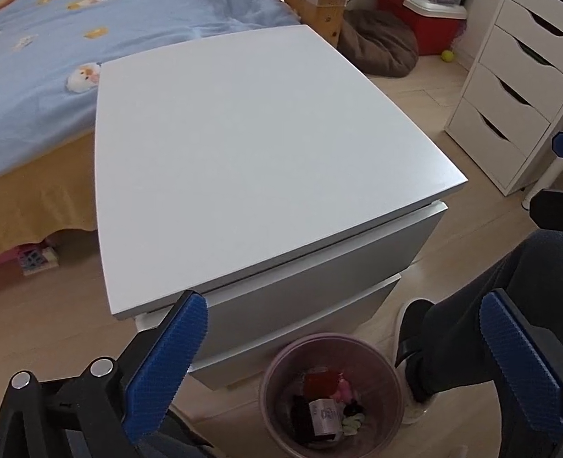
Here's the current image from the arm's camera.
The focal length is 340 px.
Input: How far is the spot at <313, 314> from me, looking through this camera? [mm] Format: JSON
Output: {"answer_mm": 431}
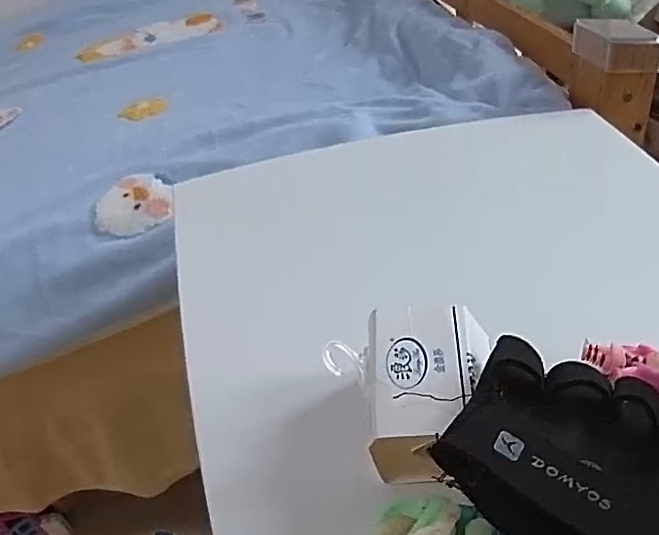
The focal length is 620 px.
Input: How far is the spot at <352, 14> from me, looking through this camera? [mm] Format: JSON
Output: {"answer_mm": 948}
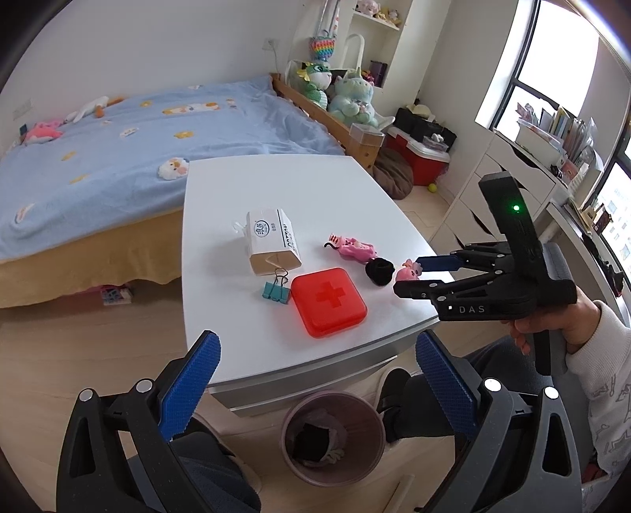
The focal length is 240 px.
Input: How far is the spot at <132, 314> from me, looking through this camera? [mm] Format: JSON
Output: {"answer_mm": 618}
